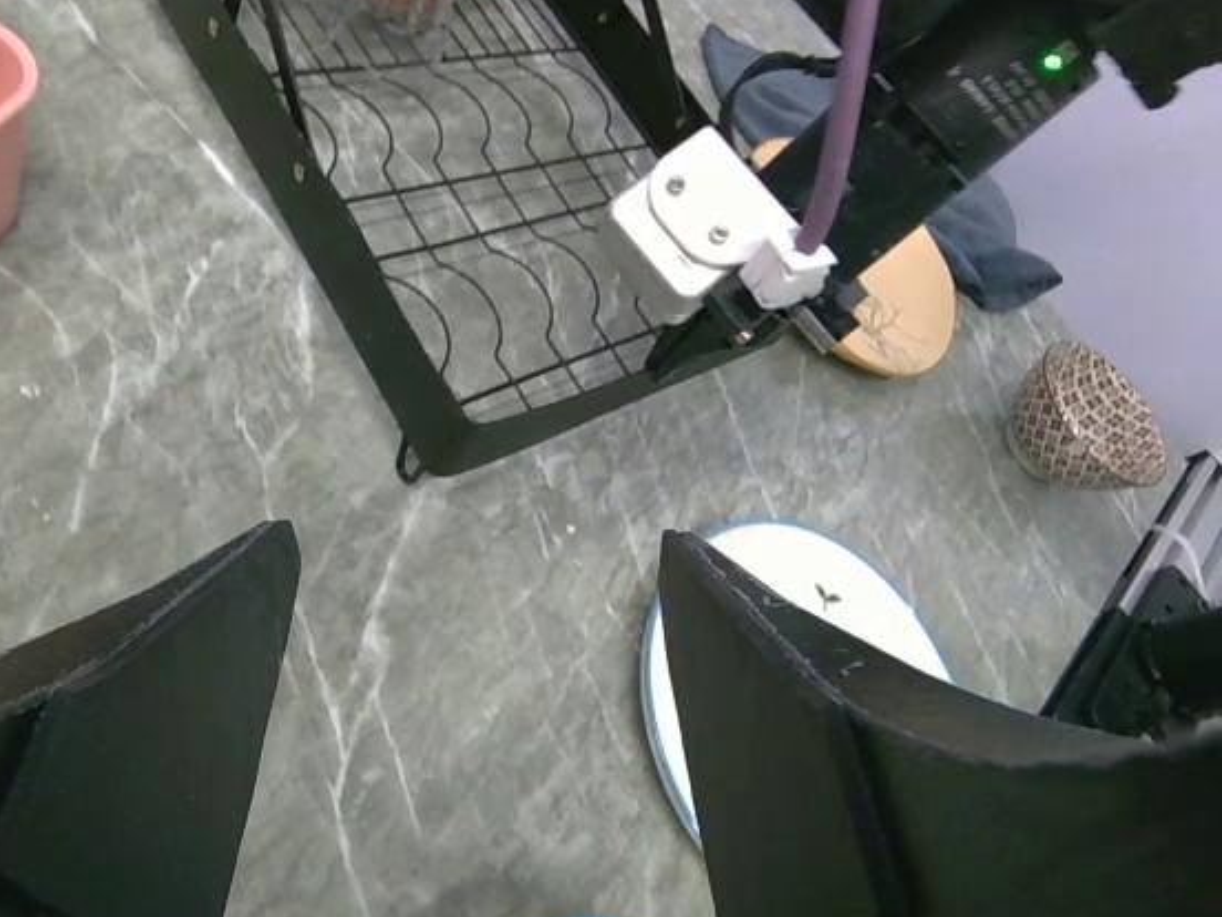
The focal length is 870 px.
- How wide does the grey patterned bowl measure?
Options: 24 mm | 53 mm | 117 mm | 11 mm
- 117 mm
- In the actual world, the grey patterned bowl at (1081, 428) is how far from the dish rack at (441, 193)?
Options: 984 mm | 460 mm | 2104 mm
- 460 mm
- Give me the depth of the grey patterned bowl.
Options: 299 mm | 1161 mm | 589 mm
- 589 mm
